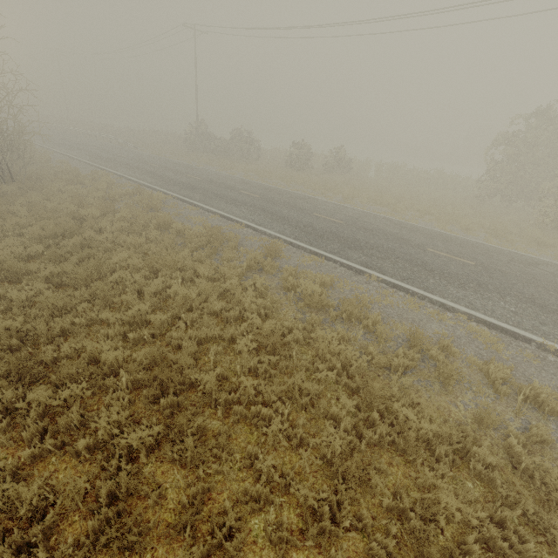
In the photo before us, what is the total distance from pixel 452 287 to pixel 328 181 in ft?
52.1

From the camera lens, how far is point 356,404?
5.38 meters

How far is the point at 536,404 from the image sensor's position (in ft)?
18.1

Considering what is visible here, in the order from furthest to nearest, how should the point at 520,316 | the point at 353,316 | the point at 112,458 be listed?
the point at 520,316, the point at 353,316, the point at 112,458

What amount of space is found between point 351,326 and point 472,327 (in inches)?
128

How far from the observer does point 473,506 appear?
383cm

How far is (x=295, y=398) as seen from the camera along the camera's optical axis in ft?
17.3

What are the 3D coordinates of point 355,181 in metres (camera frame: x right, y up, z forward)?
(6.48, 8.26, 23.70)

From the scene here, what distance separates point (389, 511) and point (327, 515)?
1050mm

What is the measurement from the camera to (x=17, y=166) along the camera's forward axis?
18906 millimetres

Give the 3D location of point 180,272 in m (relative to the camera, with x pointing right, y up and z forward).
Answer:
(-3.08, 0.20, 8.69)

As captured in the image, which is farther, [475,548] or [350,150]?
[350,150]

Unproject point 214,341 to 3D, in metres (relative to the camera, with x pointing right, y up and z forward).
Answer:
(-1.55, -1.50, 6.73)

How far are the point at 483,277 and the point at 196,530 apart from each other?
10820 millimetres

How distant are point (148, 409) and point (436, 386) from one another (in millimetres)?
5708

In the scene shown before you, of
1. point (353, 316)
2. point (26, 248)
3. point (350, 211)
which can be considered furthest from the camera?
point (350, 211)

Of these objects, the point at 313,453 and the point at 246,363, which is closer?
the point at 313,453

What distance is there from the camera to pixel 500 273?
1018 centimetres

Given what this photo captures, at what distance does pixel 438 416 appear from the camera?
17.6 ft

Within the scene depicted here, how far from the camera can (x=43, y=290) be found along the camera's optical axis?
7.42 meters

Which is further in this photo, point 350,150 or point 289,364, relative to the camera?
point 350,150

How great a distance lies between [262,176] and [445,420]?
22393mm

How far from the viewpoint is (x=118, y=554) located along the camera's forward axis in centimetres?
342
